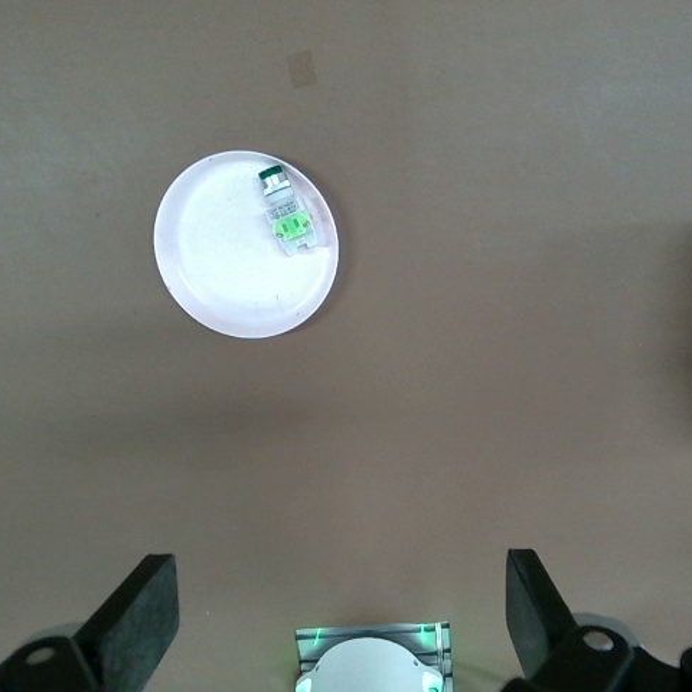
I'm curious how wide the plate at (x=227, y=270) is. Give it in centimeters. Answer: 18.5cm
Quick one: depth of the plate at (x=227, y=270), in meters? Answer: 0.576m
